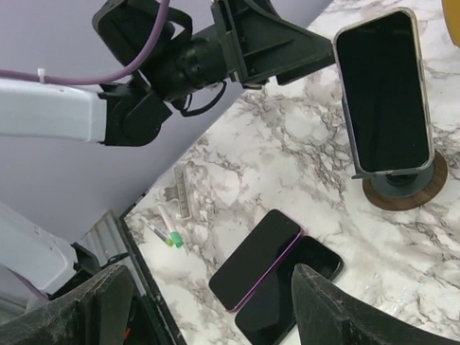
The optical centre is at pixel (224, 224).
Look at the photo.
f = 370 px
Operator: What are the components, in mm, of the vector that starts at the fingertips and ends at the phone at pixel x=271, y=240? Use camera axes x forward, y left, z up.
Robot: (351, -69, -2)
Operator: What translation, in mm, carries the fingertip point onto the brown disc? Express it along the camera axes: x forward, y left, z up.
Robot: (287, -197, 44)
